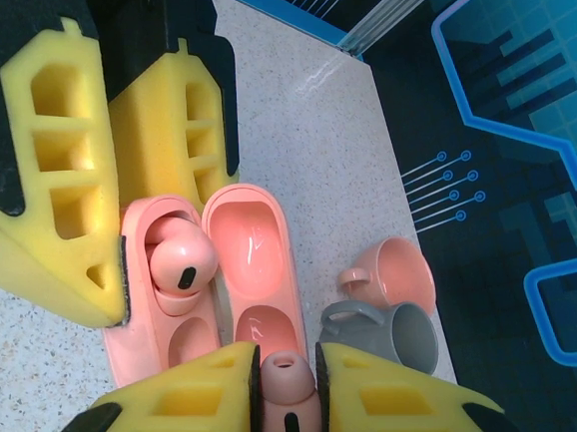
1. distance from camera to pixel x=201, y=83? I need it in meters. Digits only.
0.108
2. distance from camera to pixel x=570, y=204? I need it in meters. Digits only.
0.535
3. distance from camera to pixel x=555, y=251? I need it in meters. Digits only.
0.544
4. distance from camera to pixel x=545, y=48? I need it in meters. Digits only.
0.576
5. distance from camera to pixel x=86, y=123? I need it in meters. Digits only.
0.080
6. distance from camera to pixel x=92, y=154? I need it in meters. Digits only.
0.081
